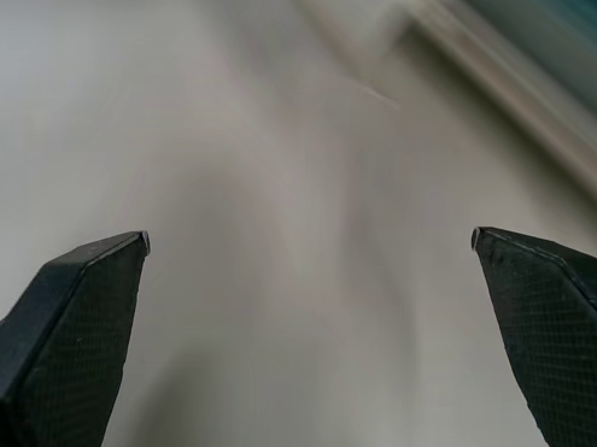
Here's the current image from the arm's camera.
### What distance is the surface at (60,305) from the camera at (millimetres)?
66 millimetres.

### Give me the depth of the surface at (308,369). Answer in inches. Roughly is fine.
5 inches.

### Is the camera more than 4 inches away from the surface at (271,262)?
Yes.

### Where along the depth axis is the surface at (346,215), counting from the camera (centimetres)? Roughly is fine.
19 centimetres.

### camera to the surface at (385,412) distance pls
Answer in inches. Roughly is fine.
5 inches.

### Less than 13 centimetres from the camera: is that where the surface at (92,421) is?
Yes.

